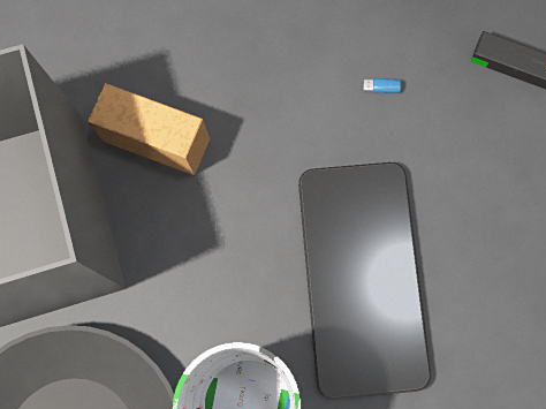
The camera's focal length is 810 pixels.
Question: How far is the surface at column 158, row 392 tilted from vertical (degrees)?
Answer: 55

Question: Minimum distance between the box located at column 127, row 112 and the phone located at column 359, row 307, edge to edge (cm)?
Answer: 6.9

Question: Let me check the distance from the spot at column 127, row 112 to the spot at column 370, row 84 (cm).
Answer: 17.1

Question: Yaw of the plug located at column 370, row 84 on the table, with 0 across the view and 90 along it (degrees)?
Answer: 3

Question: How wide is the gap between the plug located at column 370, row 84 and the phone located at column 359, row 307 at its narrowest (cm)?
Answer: 5.2

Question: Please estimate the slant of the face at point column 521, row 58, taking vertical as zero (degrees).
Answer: 90

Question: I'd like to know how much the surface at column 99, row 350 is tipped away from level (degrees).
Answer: 35

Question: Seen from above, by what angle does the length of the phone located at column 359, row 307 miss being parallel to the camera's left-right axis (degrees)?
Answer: 85

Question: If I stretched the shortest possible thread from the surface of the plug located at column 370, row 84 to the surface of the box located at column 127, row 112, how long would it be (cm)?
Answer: 11.4

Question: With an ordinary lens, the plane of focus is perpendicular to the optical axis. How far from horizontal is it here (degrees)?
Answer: 13

